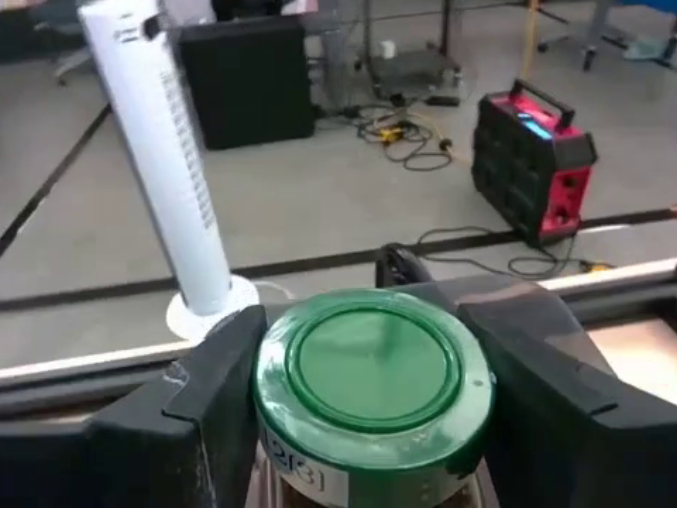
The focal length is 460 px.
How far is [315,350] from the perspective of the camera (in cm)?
8.9

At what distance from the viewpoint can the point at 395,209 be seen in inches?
74.97

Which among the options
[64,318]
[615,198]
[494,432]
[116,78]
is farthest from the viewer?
[615,198]

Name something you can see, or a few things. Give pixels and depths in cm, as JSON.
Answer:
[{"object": "green-topped jar", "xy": [371, 370], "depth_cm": 8.5}]

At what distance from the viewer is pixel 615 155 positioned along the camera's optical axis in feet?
6.883

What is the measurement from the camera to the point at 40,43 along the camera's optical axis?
3.626 meters

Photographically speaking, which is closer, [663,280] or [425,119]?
[663,280]

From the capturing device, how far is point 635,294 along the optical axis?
261 mm

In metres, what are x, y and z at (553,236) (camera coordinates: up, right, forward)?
(0.061, 0.740, 1.596)

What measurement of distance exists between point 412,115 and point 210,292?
1.752m

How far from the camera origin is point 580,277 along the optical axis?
0.954 ft

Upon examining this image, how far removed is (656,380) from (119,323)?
1.540 meters

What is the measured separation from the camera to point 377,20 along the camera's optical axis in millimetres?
3918

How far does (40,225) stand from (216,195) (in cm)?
78.7

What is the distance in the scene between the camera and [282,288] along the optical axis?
5.175 ft

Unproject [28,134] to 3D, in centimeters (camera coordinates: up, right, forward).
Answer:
(76.4, -198.7, 287.1)

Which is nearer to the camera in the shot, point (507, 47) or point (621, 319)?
point (621, 319)
